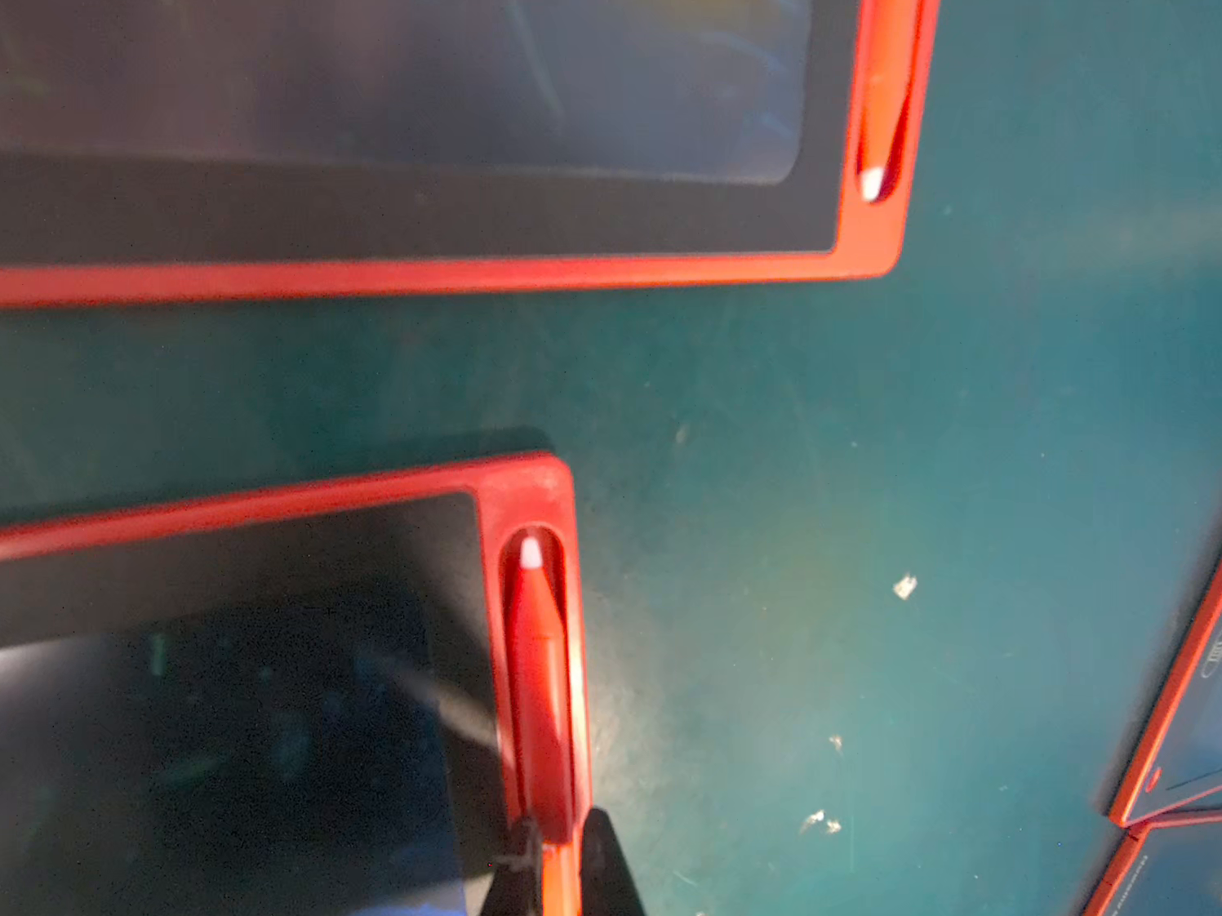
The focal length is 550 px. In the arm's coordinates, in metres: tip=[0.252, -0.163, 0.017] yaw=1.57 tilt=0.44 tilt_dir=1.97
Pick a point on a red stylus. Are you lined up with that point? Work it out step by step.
Red stylus: at (536, 675)
Going straight down, the gripper lands at: (561, 825)
Error right in the image ≈ -0.004 m
Error up in the image ≈ 0.030 m
Image right, in the arm's axes = (cos(yaw), sin(yaw)) = (cos(1.57), sin(1.57)) = (0.001, 1.000)
Image up, in the arm's axes = (-sin(yaw), cos(yaw)) = (-1.000, 0.001)
Move = error right * image right + error up * image up = -0.004 * (0.001, 1.000) + 0.030 * (-1.000, 0.001) = (-0.030, -0.004) m
Goal = tip + move = (0.252, -0.163) + (-0.030, -0.004) = (0.222, -0.167) m
Distance to move = sqrt((-0.030)^2 + (-0.004)^2) = 0.030 m
Lined up (within 0.02 m)? 0.030 >= 0.02, so no
